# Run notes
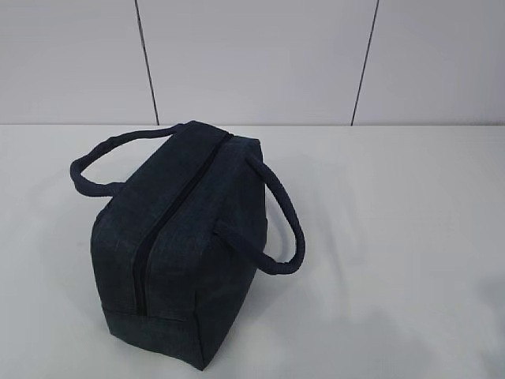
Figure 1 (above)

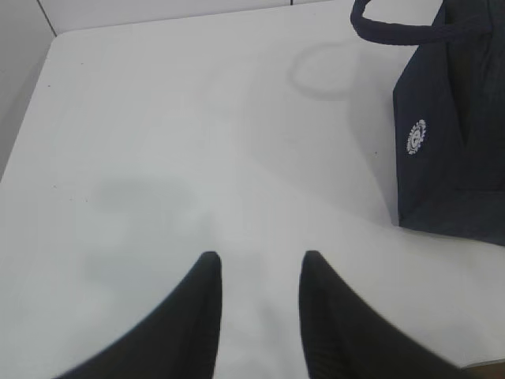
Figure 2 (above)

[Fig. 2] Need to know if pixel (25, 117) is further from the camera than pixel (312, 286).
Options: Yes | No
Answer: Yes
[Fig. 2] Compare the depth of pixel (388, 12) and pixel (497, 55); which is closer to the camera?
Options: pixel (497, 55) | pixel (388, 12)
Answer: pixel (497, 55)
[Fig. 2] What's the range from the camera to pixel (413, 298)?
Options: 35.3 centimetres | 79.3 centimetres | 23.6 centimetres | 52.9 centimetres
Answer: 35.3 centimetres
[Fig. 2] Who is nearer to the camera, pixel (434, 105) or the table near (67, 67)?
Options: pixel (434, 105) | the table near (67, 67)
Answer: pixel (434, 105)
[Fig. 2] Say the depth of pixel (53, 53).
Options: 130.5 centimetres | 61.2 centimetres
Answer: 61.2 centimetres
